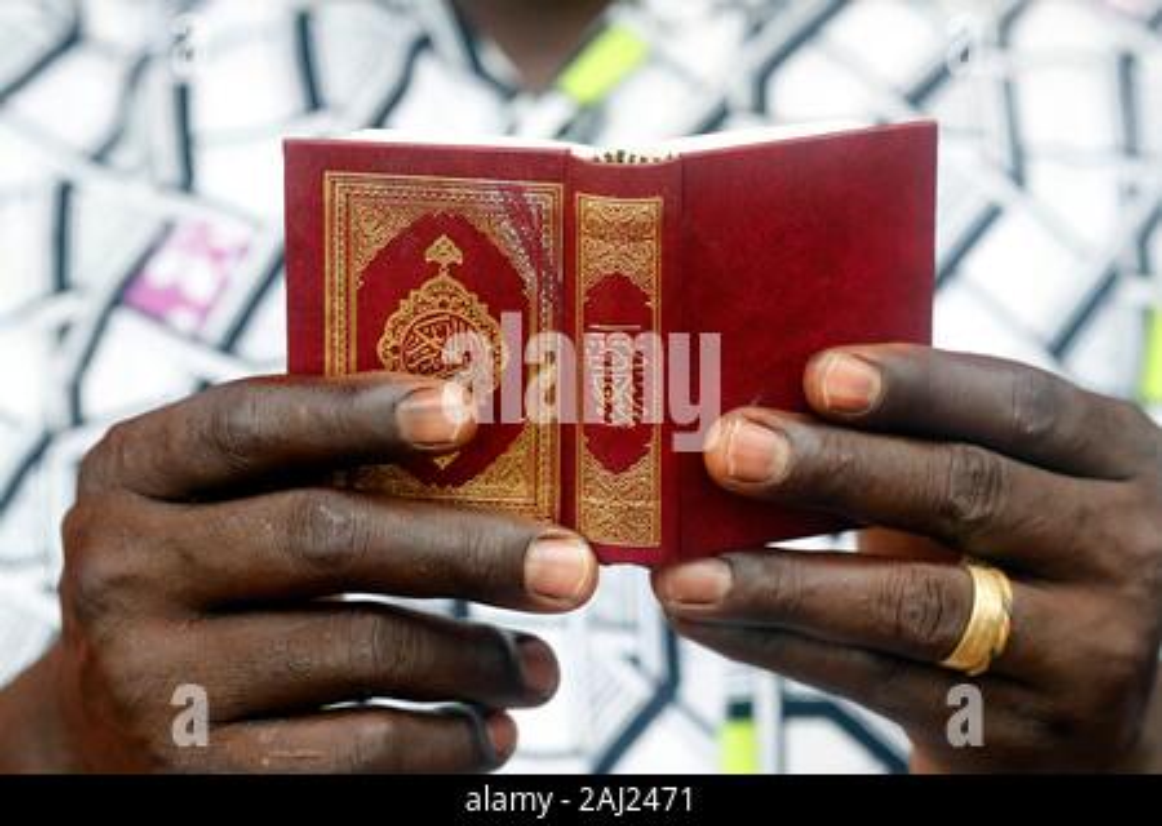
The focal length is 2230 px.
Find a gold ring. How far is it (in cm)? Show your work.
Position in the image: (985, 623)
Edge pixels: (972, 674), (995, 569)
Apparent size = sqrt((995 - 972)**2 + (674 - 569)**2) = 107 px
Physical size ~ 2.2 cm
Depth = focal length * physical size / apparent size = 2230 * 2.2 / 107 = 45.9 cm
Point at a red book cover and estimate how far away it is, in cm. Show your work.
Position in the image: (608, 308)
Edge pixels: (293, 318), (928, 292)
Apparent size = sqrt((928 - 293)**2 + (318 - 292)**2) = 636 px
Physical size ~ 12.8 cm
Depth = focal length * physical size / apparent size = 2230 * 12.8 / 636 = 44.9 cm
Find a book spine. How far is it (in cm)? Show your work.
Position in the image: (621, 354)
Edge pixels: (621, 163), (621, 561)
Apparent size = 561 - 163 = 398 px
Physical size ~ 8.0 cm
Depth = focal length * physical size / apparent size = 2230 * 8.0 / 398 = 44.8 cm
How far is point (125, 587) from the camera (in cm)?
46.0
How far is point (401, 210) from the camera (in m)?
0.450
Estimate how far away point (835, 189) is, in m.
0.448
